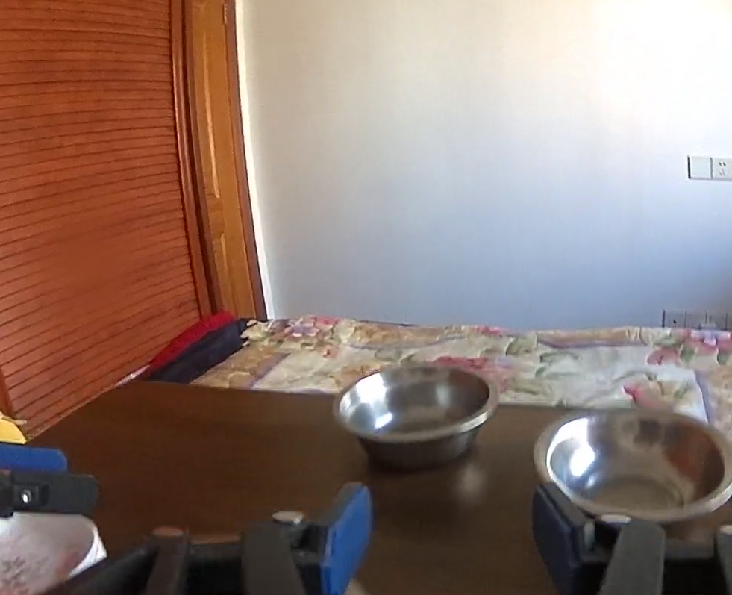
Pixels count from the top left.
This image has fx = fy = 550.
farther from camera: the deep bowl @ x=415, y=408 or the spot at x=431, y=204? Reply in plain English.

The spot at x=431, y=204 is more distant.

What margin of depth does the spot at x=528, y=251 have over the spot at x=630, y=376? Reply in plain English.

3.2 ft behind.

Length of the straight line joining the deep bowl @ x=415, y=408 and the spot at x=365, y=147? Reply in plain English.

It's about 6.3 ft.

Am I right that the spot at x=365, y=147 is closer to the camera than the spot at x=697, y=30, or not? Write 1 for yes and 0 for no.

0

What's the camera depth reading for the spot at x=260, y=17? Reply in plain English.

Close to 7.4 ft.

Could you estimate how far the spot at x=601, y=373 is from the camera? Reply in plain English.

Maybe 3.6 ft.

